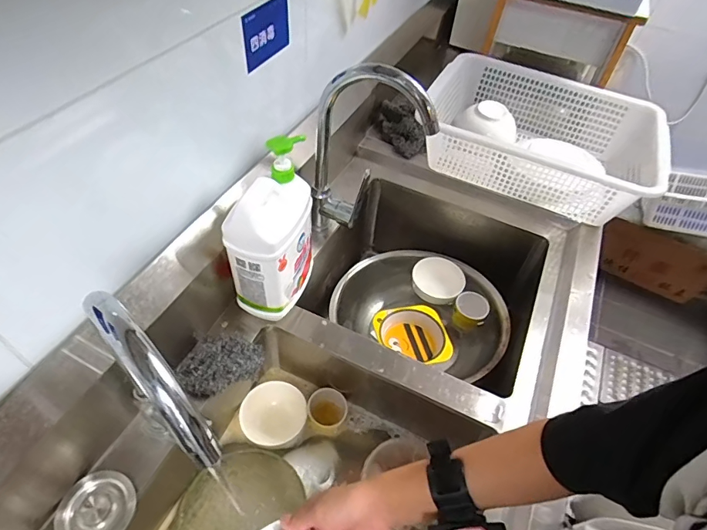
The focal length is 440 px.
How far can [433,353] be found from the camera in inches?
34.16

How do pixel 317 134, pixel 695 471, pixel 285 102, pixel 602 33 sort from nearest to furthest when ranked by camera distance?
pixel 695 471 → pixel 317 134 → pixel 285 102 → pixel 602 33

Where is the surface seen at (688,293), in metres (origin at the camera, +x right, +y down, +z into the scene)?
(1.344, 0.115, 1.753)

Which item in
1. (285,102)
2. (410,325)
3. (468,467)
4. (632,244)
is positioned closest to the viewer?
(468,467)

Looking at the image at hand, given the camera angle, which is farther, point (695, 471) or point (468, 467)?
point (468, 467)

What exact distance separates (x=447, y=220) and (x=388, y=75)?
440mm

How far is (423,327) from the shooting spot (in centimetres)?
89.1

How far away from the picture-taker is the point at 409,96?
63.2 cm

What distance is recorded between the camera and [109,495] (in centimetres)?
51.7

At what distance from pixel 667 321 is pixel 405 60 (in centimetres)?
141.0

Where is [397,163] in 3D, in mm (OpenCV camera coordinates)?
(101, -233, 1004)

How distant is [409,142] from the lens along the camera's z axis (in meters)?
1.001

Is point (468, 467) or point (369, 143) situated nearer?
point (468, 467)

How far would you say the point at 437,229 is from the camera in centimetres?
102.4

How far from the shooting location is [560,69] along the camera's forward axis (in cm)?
115.9

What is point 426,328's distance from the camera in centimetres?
88.8

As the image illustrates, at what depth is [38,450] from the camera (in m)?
0.522

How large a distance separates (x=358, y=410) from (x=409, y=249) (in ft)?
1.355

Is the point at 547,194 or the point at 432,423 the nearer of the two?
the point at 432,423

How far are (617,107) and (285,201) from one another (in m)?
0.836

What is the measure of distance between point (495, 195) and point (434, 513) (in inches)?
27.29

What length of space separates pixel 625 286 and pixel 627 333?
0.226 meters

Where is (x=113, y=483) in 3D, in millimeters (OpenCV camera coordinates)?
(-292, 266, 524)
